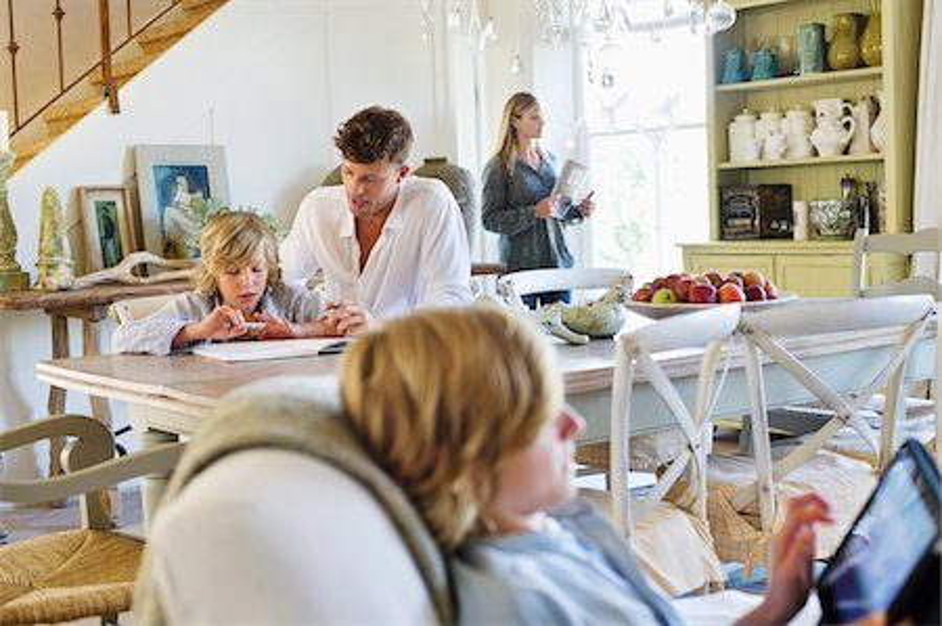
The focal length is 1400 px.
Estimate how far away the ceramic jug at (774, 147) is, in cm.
582.0
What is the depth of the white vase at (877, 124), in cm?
539.8
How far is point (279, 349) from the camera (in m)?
3.152
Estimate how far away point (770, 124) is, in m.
5.855
